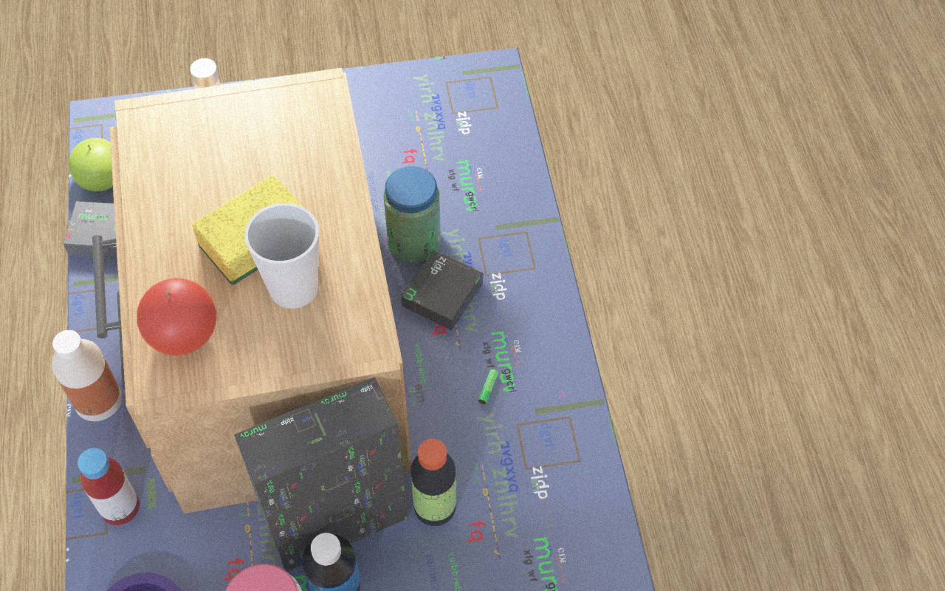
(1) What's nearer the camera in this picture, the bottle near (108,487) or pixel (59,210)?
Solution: The bottle near (108,487) is nearer the lens.
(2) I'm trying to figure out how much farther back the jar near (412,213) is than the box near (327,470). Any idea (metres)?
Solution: By about 0.29 meters.
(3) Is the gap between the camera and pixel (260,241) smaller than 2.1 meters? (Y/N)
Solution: Y
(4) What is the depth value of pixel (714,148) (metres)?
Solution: About 2.90 meters.
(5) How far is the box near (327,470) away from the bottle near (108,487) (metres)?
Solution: Estimated: 0.27 meters.
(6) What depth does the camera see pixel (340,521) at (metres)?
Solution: 1.32 meters.
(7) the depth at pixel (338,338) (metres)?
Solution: Approximately 1.24 meters.
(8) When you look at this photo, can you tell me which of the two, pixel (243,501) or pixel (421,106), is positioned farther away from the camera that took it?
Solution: That's pixel (421,106).
